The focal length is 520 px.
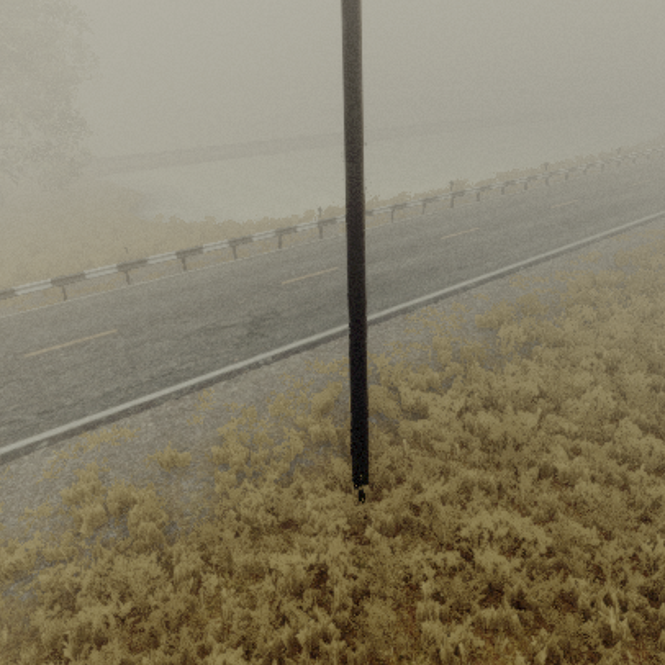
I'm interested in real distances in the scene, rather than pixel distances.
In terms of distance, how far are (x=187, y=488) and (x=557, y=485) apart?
625 centimetres

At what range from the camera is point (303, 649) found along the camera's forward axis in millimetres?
6901

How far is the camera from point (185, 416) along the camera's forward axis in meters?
11.2

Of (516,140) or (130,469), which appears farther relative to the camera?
(516,140)

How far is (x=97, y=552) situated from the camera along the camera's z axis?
8.11m

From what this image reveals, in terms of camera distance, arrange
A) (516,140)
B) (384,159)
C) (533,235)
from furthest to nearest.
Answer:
(516,140)
(384,159)
(533,235)

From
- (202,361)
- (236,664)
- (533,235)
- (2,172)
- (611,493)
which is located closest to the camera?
(236,664)

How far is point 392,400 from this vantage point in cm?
1058

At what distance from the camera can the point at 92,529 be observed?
8565 millimetres

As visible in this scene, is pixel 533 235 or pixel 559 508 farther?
pixel 533 235

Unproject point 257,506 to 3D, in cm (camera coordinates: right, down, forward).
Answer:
(-119, 271, 884)

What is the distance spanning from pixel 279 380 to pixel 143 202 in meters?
24.3

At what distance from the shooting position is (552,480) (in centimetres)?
941

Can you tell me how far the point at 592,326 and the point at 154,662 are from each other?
12.3 m

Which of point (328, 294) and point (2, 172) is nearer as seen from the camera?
point (328, 294)

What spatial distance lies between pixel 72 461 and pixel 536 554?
26.2 feet

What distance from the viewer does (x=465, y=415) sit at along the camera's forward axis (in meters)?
10.7

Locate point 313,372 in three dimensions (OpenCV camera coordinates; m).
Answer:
(-0.44, 0.84, 12.40)

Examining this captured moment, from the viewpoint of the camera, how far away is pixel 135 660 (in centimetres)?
686

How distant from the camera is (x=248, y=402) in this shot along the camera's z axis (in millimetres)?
11533

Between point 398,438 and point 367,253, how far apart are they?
10211mm
